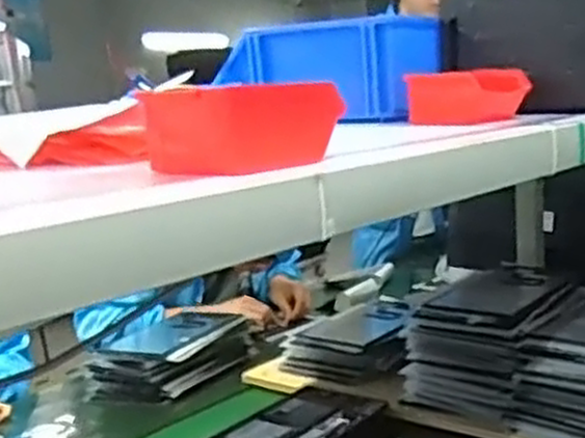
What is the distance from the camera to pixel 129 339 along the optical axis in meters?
1.80

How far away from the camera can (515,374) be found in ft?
3.78

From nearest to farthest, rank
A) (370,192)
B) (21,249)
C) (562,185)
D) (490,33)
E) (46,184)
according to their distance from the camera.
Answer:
1. (21,249)
2. (370,192)
3. (46,184)
4. (490,33)
5. (562,185)

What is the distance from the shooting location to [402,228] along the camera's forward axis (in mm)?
2542

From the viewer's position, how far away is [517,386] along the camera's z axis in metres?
1.15

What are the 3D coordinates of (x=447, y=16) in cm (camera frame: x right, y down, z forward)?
(24.1, -31.5, 126.3)

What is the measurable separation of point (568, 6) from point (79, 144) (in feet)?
2.32

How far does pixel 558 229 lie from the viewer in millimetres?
1673

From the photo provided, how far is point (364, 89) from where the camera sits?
119.5 cm

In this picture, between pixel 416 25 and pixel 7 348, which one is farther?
pixel 7 348

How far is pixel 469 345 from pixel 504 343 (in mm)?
59

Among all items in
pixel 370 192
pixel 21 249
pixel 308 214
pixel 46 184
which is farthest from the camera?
pixel 46 184

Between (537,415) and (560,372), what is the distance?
74 millimetres

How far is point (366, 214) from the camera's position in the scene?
2.138 feet

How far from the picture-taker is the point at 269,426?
1250mm

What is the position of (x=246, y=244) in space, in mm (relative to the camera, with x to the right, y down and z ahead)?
(-29, 17, 533)

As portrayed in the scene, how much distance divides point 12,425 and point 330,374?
641mm

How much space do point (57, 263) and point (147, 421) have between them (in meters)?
0.97

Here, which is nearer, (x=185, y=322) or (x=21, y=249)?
(x=21, y=249)

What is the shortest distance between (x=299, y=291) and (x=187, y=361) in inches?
19.19

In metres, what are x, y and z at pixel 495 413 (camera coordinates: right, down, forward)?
(0.299, 0.288, 1.173)

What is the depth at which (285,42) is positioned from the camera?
1275mm

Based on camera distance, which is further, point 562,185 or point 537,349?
point 562,185
